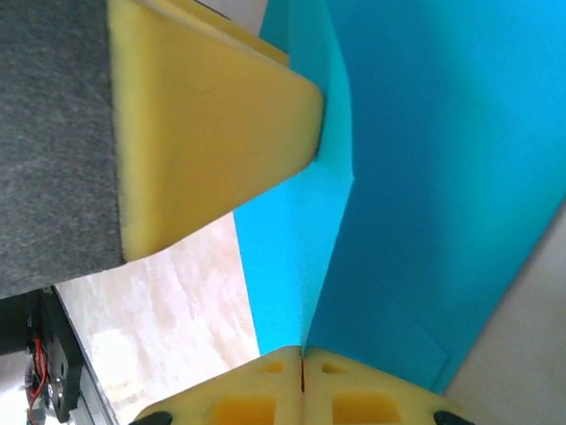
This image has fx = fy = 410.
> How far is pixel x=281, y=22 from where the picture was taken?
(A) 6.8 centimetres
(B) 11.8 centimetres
B
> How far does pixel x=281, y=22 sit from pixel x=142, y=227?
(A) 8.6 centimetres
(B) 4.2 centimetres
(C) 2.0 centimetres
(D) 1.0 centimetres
A
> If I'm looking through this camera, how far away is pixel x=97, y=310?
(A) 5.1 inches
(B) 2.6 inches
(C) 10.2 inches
C
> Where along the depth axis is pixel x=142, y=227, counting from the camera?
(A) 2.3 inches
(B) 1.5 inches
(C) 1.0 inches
A
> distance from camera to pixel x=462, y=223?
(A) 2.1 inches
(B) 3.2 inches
B
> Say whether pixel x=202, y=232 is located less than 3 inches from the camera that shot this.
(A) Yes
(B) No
B
